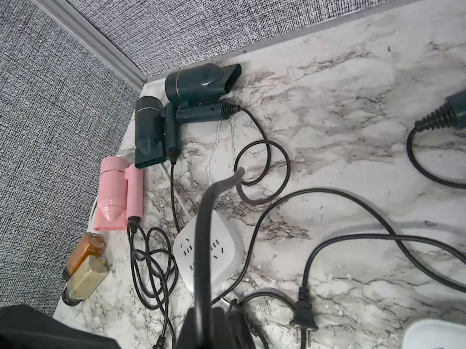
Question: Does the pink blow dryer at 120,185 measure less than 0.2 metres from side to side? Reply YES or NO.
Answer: YES

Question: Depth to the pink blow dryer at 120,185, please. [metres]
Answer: 0.527 metres

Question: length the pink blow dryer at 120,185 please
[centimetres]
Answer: 15.8 centimetres

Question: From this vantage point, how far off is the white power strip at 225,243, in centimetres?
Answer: 33.8 centimetres

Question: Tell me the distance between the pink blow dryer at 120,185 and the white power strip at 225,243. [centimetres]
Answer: 29.8 centimetres

